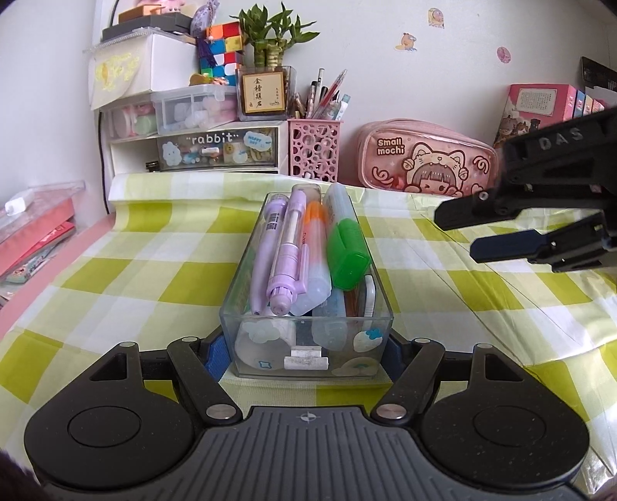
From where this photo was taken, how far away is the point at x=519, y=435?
Depth: 4.2 centimeters.
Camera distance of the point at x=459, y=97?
Roughly 37.5 centimeters from the viewpoint.
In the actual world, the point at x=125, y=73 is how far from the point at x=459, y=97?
Approximately 47.6 centimeters.
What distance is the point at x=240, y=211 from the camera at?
Its depth is about 31.5 centimeters.
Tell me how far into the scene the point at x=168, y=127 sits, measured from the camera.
Looks like 26.9 centimeters.
